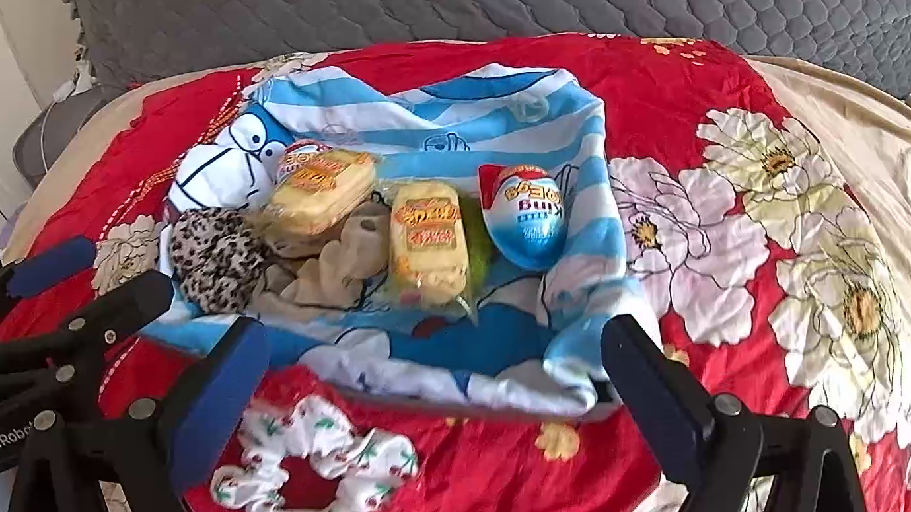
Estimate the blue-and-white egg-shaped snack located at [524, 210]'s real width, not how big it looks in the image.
4.5 centimeters

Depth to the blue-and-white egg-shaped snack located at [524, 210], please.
21.6 centimeters

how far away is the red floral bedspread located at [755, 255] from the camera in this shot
20.8 centimeters

